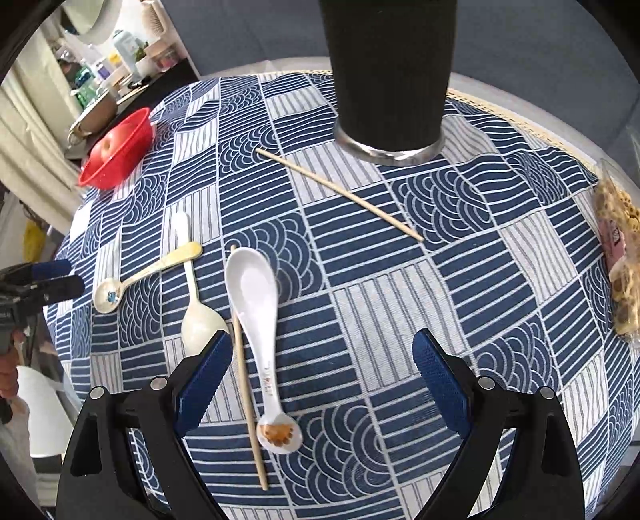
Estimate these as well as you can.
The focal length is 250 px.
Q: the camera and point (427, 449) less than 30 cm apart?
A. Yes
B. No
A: A.
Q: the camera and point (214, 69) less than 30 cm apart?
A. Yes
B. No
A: B.
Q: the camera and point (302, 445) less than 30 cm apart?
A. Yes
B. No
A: A.
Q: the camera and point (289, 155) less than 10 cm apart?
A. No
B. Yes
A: A.
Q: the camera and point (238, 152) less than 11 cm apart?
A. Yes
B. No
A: B.
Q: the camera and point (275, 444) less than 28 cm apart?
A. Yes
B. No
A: A.
